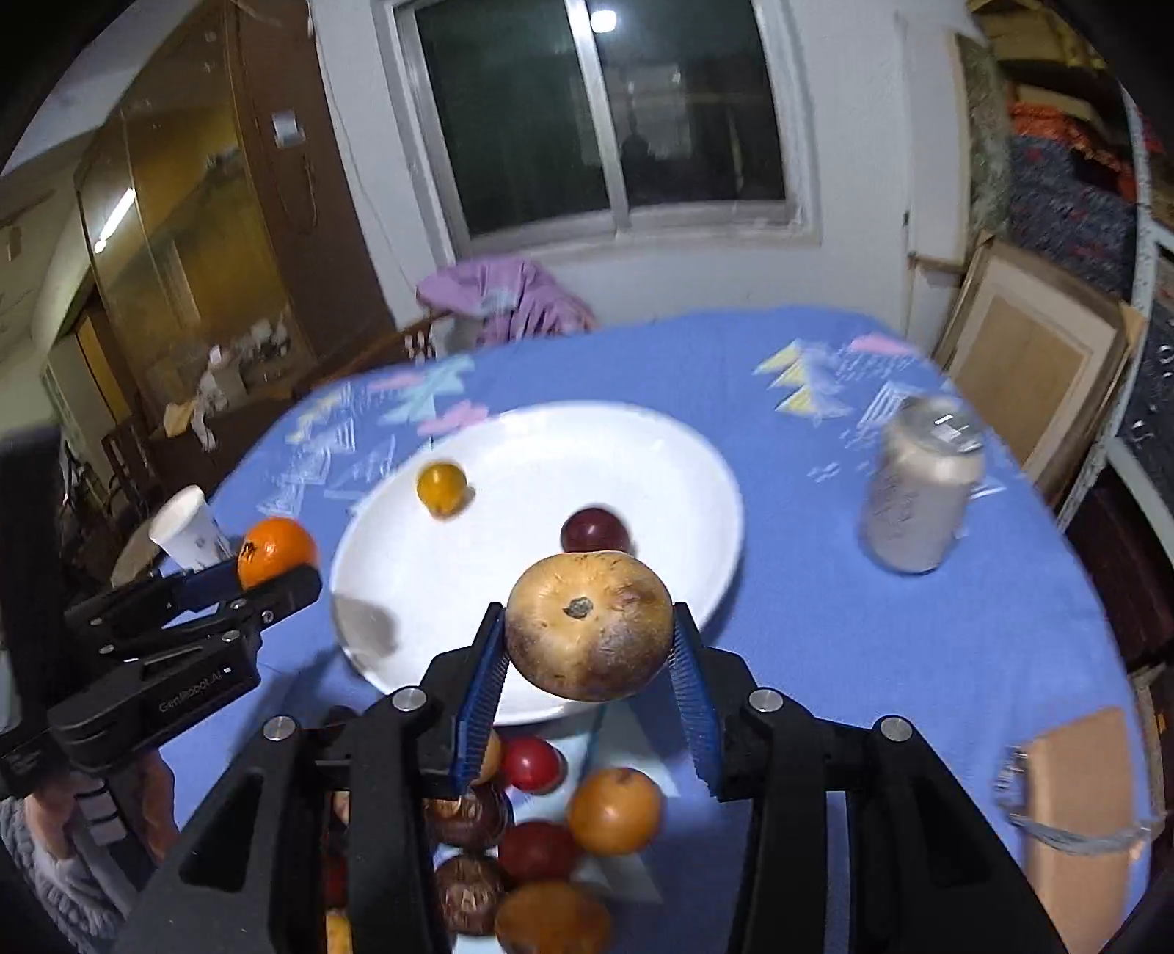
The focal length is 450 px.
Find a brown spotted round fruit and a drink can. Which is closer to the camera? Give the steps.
Brown spotted round fruit: pixel (588, 624), depth ≈ 10.4 cm
Drink can: pixel (916, 500), depth ≈ 18.9 cm
Depths: 10.4 < 18.9
Closer to the camera: brown spotted round fruit
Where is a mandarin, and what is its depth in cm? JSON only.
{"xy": [274, 551], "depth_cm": 16.5}
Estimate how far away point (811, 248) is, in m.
1.039
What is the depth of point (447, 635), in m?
0.245
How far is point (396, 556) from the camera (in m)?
0.299
